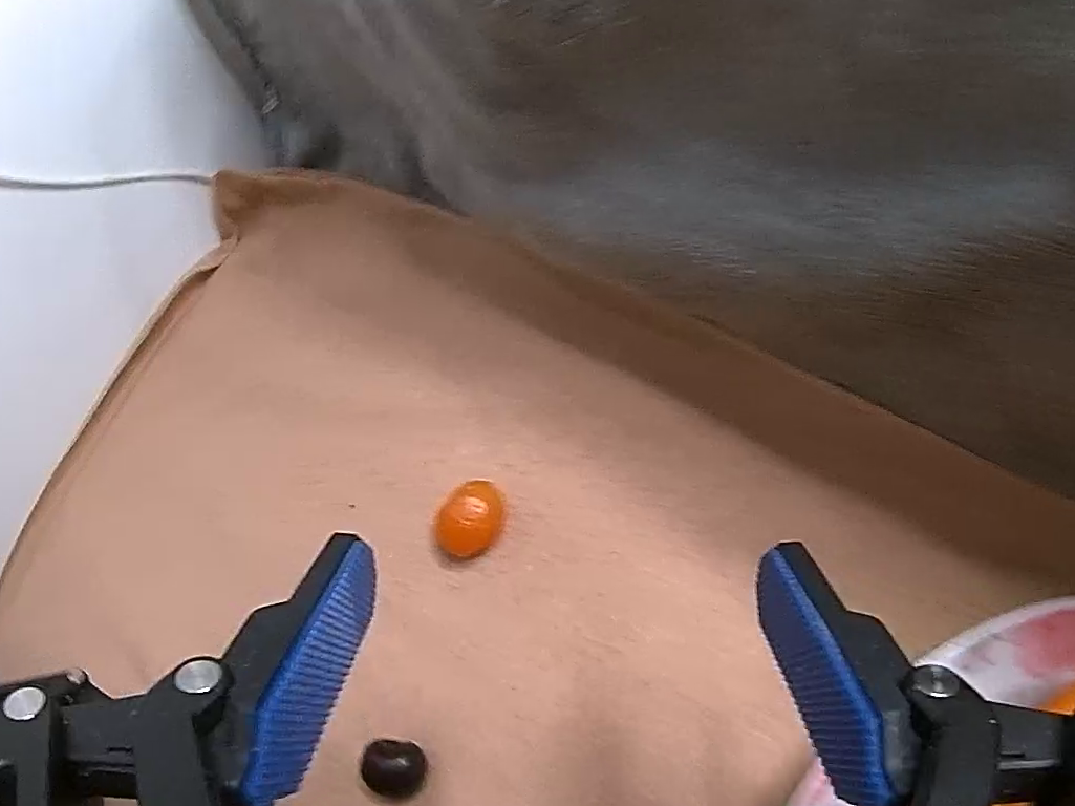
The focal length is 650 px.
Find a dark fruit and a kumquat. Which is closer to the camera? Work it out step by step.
Dark fruit: at (392, 766), depth ≈ 19.2 cm
Kumquat: at (468, 518), depth ≈ 22.4 cm
Depths: 19.2 < 22.4
Answer: dark fruit
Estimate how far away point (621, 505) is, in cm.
22.6
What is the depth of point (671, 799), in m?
0.174
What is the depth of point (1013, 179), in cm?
9.6
